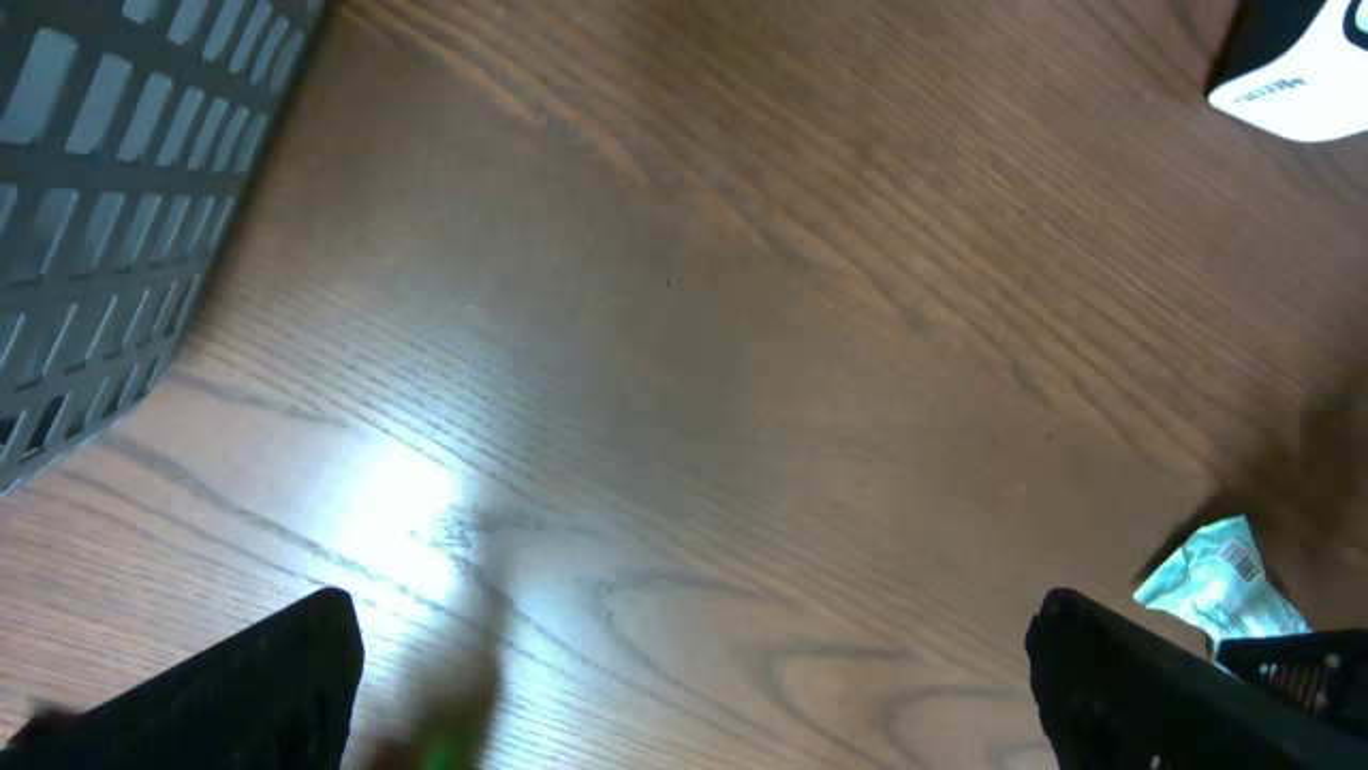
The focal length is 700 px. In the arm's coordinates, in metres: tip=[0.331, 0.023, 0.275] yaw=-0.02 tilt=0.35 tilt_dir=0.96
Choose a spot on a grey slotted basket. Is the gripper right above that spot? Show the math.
Grey slotted basket: pixel (144, 82)
Where the gripper would land: (581, 359)
Offset right in the image: about -0.126 m
Offset up in the image: about 0.098 m
Image right, in the arm's axes = (cos(yaw), sin(yaw)) = (cos(-0.02), sin(-0.02)) = (1.000, -0.020)
Image up, in the arm's axes = (-sin(yaw), cos(yaw)) = (0.020, 1.000)
Move = offset right * image right + offset up * image up = -0.126 * (1.000, -0.020) + 0.098 * (0.020, 1.000) = (-0.124, 0.101) m
Target = tip + move = (0.331, 0.023) + (-0.124, 0.101) = (0.207, 0.124) m
Length of the move = sqrt((-0.124)^2 + 0.101^2) = 0.160 m
Lined up (within 0.02 m)? 0.160 >= 0.02, so no
